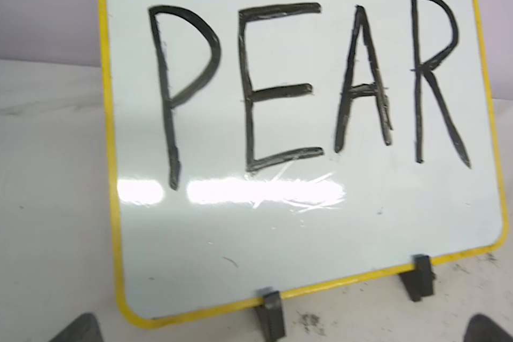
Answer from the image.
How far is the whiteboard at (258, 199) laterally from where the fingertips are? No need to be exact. 0.02 m to the left
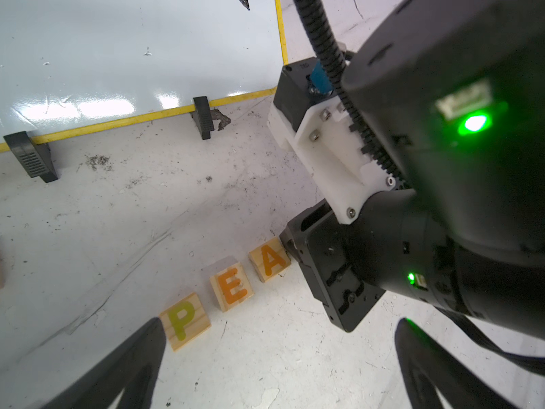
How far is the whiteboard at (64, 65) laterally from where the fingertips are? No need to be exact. 0.17 m to the left
